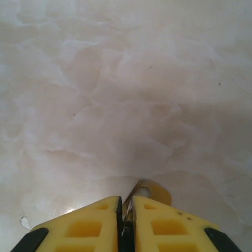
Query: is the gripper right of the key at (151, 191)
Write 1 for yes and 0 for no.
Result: 0
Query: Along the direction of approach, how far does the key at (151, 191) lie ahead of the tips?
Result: 1.2 centimetres
